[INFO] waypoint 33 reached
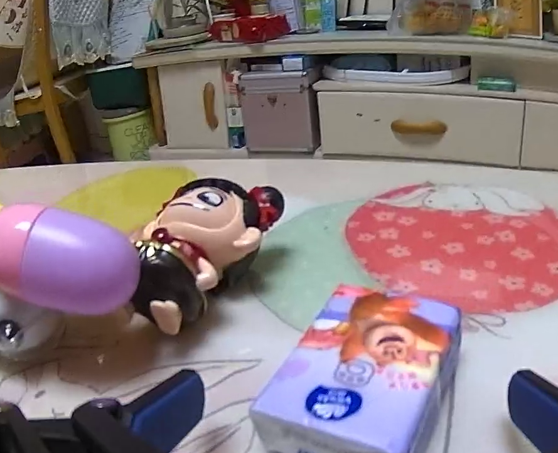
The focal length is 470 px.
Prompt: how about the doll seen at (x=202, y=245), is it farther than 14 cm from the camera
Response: Yes

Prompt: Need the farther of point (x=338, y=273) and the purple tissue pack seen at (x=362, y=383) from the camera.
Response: Point (x=338, y=273)

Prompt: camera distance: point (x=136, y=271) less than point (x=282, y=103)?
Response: Yes

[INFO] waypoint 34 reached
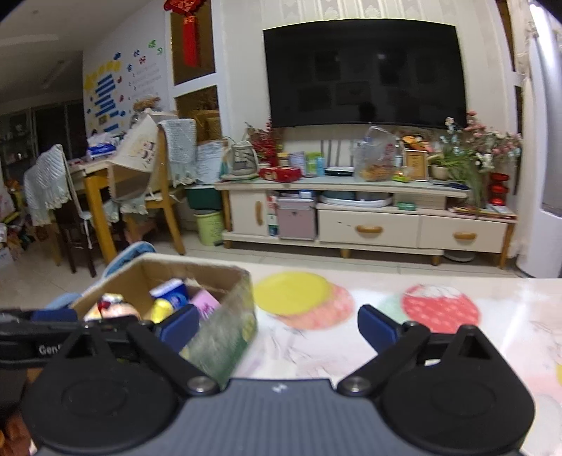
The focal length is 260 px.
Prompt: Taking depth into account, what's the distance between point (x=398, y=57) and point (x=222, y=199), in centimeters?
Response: 131.3 cm

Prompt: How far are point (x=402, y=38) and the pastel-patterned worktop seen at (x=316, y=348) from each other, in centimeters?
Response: 153.4 cm

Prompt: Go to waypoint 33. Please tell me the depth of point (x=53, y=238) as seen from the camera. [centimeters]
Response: 15.3 cm

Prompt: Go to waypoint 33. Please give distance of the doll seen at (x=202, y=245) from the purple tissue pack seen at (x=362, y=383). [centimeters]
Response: 10.0 cm

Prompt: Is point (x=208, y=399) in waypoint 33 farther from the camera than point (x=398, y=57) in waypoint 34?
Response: No

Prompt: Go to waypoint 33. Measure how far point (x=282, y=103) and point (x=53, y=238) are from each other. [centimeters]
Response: 109.5 cm

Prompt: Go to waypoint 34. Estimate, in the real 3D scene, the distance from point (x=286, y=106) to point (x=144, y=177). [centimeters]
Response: 96.9 cm

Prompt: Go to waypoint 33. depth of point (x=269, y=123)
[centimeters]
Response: 123.8 cm

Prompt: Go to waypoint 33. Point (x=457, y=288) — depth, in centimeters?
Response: 20.1 cm

